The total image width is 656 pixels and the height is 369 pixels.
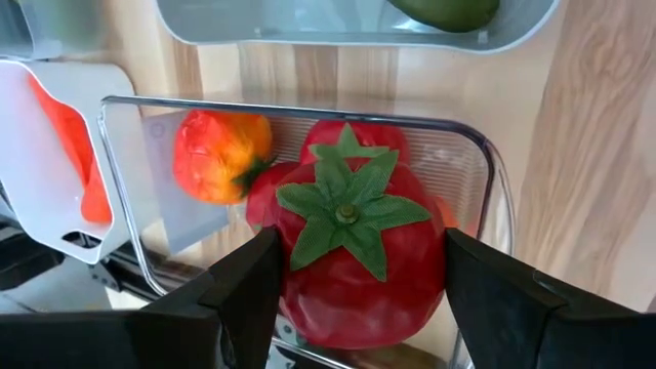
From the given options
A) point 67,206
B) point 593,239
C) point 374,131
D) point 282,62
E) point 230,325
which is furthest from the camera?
point 67,206

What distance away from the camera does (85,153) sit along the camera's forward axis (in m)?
0.39

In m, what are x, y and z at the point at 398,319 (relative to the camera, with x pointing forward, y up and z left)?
(0.093, -0.037, -0.019)

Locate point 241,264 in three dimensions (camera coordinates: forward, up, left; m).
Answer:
(0.078, -0.018, 0.021)

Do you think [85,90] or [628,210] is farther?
[85,90]

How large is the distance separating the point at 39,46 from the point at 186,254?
24.6 centimetres

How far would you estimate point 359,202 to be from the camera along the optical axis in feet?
0.32

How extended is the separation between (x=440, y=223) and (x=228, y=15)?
19.7cm

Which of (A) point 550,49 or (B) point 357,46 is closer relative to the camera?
(A) point 550,49

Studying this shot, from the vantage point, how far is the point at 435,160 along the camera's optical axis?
0.760ft

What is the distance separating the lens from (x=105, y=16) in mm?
310

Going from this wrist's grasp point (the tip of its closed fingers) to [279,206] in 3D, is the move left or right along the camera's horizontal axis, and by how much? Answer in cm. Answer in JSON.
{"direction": "left", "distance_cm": 2.6}

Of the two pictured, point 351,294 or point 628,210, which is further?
point 628,210

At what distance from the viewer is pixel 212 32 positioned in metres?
0.20

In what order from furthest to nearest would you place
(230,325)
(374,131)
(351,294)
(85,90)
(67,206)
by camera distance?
(67,206) → (85,90) → (374,131) → (351,294) → (230,325)

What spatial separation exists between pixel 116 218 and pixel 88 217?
70 millimetres

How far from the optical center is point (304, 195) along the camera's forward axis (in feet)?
0.33

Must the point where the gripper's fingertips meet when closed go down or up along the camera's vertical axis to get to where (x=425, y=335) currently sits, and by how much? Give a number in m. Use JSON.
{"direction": "down", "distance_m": 0.113}

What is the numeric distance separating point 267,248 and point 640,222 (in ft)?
0.74

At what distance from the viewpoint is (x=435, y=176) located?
23.7 centimetres

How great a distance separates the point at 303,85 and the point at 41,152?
338 mm

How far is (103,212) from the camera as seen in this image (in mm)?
385

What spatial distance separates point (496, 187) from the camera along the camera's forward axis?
0.22m

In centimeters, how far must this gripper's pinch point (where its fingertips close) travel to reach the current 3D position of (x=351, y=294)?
2.2

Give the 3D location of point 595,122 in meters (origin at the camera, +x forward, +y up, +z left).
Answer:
(0.186, 0.037, -0.150)

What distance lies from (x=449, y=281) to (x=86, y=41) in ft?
1.25

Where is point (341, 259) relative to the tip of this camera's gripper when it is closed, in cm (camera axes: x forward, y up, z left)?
(-1.8, -0.1, 0.7)
